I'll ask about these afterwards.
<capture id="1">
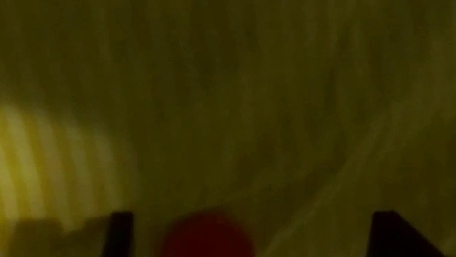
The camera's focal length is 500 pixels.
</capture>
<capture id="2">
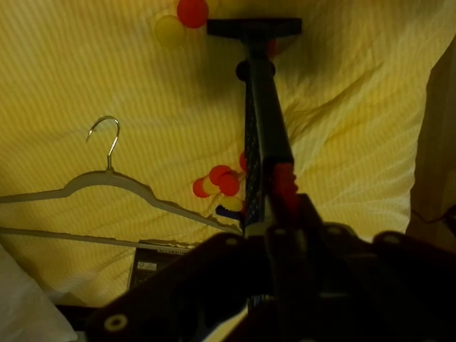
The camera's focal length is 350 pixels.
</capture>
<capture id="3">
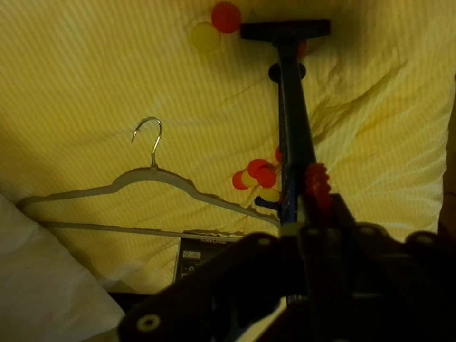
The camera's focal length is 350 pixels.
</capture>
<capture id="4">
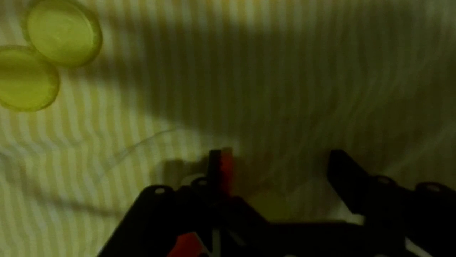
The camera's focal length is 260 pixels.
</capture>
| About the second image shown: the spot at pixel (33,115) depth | 40 centimeters |
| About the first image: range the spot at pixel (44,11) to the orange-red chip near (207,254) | 9 centimeters |
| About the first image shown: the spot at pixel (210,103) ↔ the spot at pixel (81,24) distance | 5 centimeters |
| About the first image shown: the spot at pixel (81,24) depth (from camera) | 15 centimeters |
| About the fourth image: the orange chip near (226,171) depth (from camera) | 15 centimeters |
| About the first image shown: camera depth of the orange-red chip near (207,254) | 17 centimeters |
